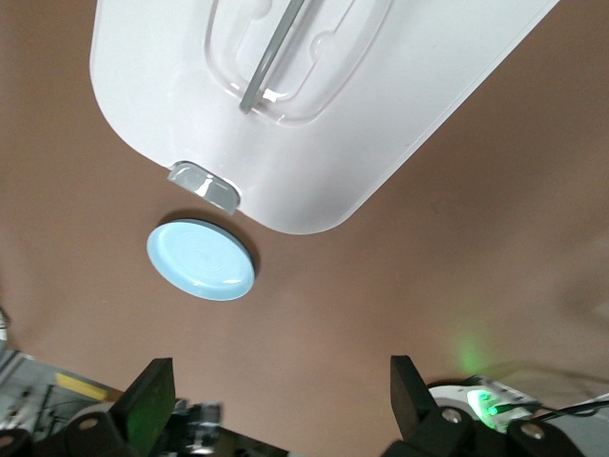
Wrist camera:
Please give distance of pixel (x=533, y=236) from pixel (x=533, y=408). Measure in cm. I'd say 43.8 cm.
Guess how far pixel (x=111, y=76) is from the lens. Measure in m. About 0.273 m.
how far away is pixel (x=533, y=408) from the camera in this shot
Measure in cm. 71.2 cm or so.
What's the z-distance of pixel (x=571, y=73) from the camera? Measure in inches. 13.9 in or so.
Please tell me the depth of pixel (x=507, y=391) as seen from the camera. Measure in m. 0.716 m.
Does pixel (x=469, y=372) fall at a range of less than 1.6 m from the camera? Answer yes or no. yes
